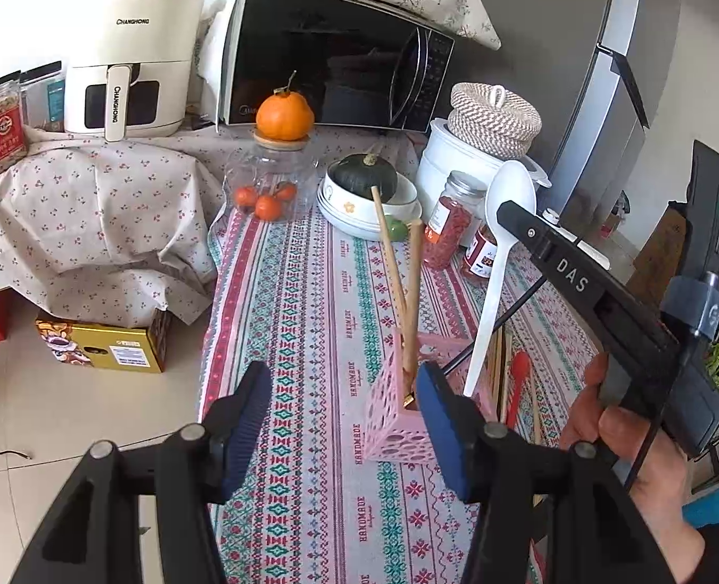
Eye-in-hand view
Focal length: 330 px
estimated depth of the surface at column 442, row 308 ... 43.7 centimetres
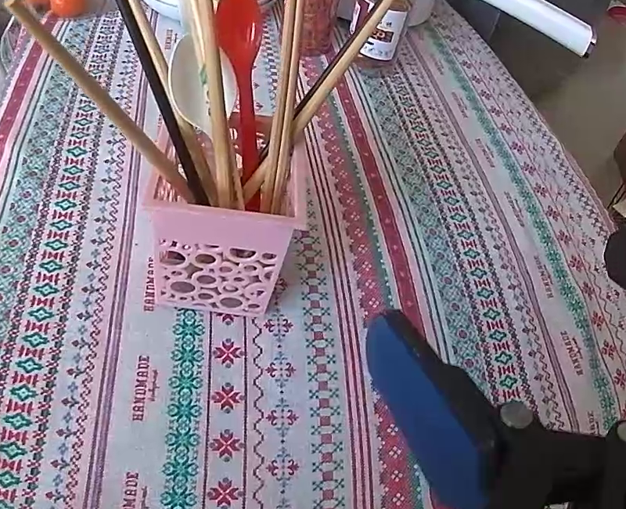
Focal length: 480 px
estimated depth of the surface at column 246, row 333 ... 29.2 centimetres
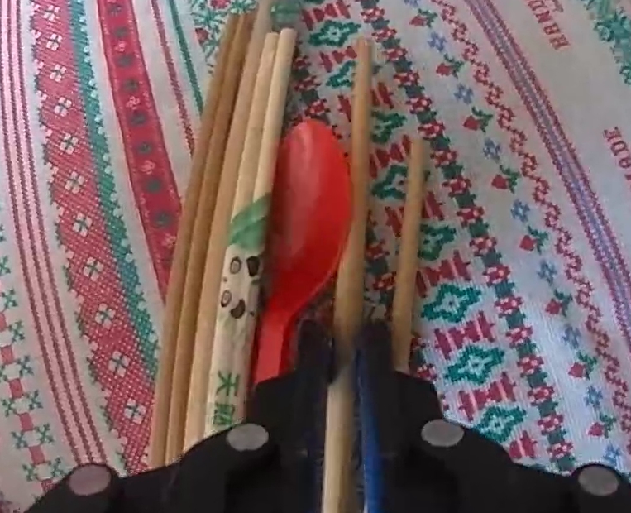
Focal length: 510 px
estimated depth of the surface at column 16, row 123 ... 15.6 centimetres
